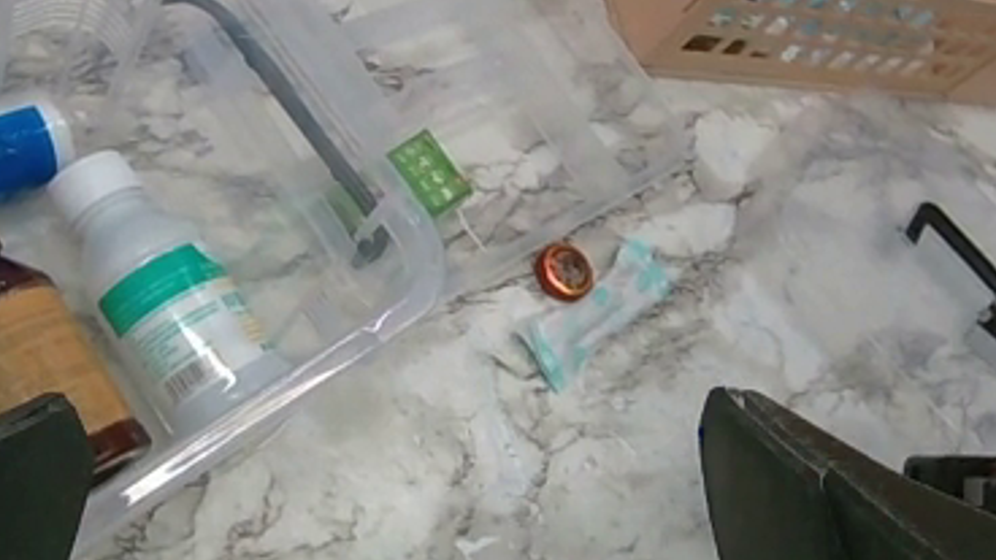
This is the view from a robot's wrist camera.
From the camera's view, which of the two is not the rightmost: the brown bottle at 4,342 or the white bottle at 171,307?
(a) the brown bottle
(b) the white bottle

(a)

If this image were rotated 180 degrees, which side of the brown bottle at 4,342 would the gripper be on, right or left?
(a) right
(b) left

(b)

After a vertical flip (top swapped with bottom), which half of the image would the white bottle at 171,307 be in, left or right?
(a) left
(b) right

(a)

